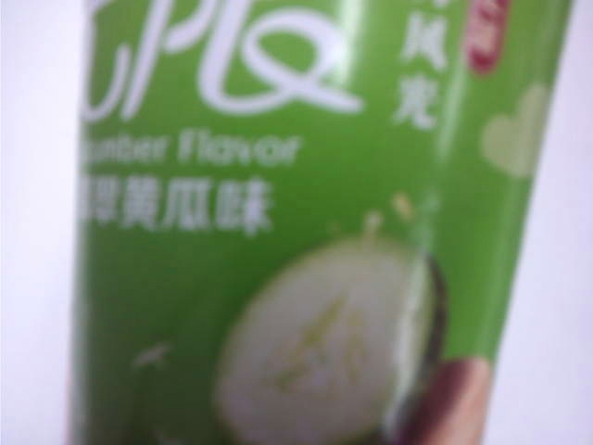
does the spot at pixel (520, 381) sit further than 20 inches away from the lens
No.
What is the distance between the camera and the tub at (306, 223)?
Approximately 1.5 inches.
How far back from the lens is the spot at pixel (61, 167)?
Approximately 7.3 inches.
Distance of the tub at (306, 223) relative to the spot at pixel (55, 77)?
Approximately 7.7 inches.
Which is the more distant of the spot at pixel (15, 67) and the spot at pixel (243, 337)?
The spot at pixel (15, 67).
depth from camera for the spot at pixel (206, 314)
Approximately 1.6 inches.
